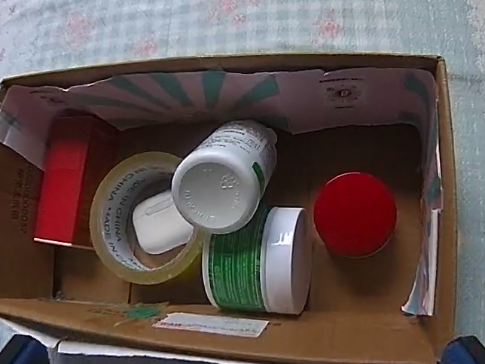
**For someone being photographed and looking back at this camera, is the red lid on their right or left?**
left

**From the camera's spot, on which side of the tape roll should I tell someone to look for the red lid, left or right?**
right

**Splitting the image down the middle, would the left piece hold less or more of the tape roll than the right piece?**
more

